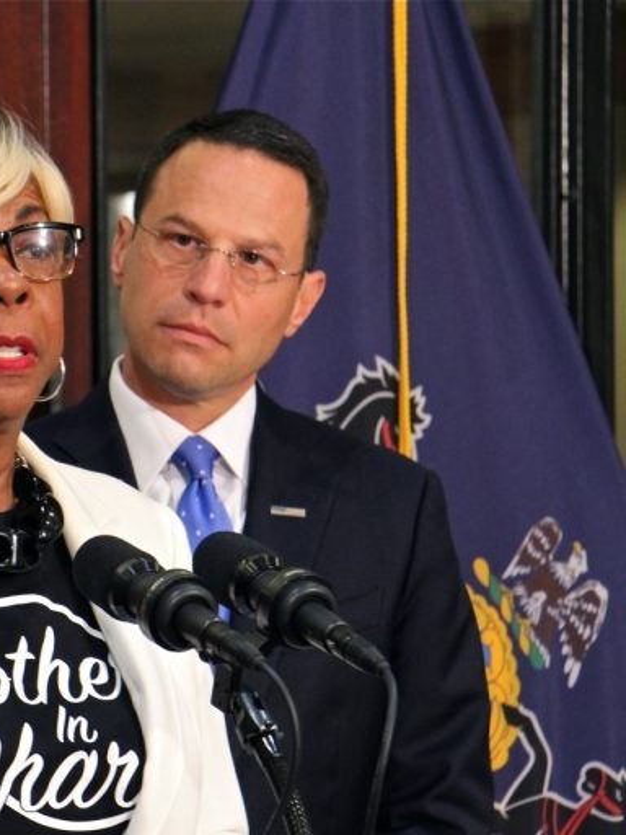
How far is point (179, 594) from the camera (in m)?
4.364
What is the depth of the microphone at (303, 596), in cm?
435.6
